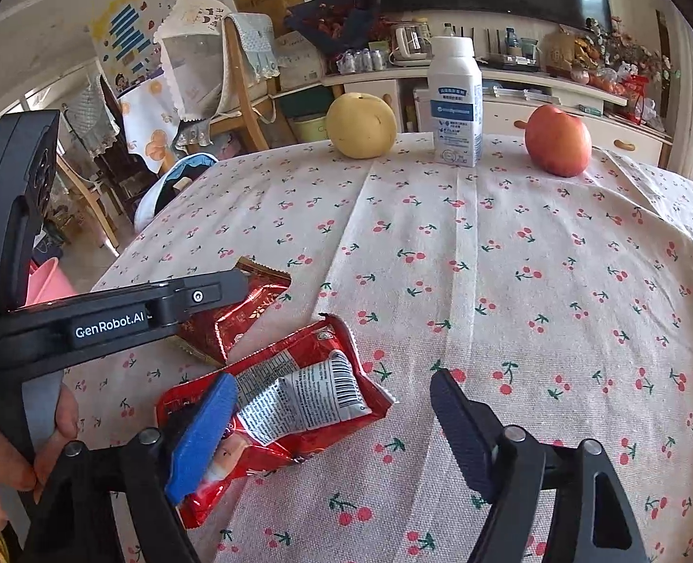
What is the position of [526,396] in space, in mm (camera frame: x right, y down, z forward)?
(84, 52, 112)

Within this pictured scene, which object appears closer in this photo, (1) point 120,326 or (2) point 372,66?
(1) point 120,326

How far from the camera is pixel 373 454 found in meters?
0.11

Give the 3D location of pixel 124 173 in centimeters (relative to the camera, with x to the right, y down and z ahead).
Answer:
(-117.4, -60.0, 118.5)

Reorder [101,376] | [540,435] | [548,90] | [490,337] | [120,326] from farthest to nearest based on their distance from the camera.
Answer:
[548,90]
[101,376]
[490,337]
[540,435]
[120,326]

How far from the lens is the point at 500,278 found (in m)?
0.17

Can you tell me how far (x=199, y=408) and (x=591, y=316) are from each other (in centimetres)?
19.6

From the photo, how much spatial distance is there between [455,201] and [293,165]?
0.710ft

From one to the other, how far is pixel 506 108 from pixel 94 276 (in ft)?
7.95

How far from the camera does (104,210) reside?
1.40 m

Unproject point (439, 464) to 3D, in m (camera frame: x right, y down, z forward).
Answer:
(0.039, 0.075, 0.102)

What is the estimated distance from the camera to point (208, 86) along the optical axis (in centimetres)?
106.9

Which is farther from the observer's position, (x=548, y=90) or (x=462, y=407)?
(x=548, y=90)

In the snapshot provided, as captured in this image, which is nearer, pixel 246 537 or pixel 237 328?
pixel 246 537

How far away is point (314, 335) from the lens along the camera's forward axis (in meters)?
0.13

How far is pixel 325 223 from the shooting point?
0.24 m

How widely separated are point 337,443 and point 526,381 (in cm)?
9.3

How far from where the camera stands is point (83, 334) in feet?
0.20

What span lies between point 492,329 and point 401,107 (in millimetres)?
1346

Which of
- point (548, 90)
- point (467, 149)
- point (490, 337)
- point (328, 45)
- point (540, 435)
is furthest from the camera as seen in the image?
point (328, 45)

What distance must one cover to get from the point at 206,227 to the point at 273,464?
25.5 centimetres

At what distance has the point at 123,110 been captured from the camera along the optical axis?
0.87 meters

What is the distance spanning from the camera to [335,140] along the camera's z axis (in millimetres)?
312
